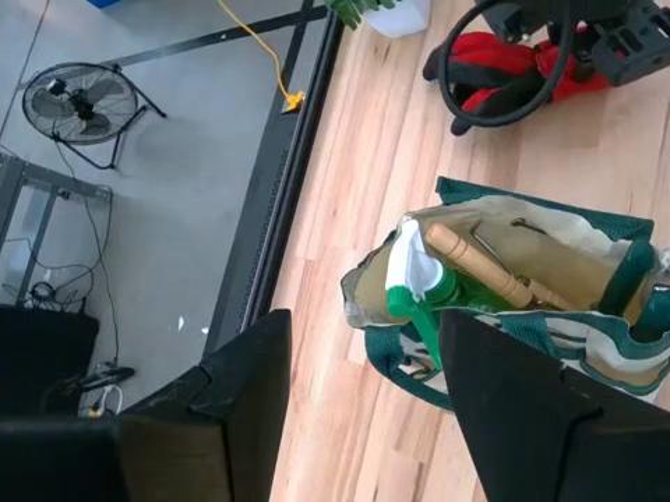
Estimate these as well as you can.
Does the spot at (165,124) or the green spray bottle located at (415,285) sit farther from the camera?
Answer: the spot at (165,124)
Measure how far the spot at (59,336) and the green spray bottle located at (415,285) are from each other. Measure in centimeters. A rough figure will do.
Answer: 233 centimeters
Distance of the spot at (258,64) from camera < 500 centimeters?
Answer: yes
Find the real distance, not the image one, between the spot at (437,147) and the spot at (258,64). Measure in centimeters. A rough figure will do.
Answer: 177 centimeters
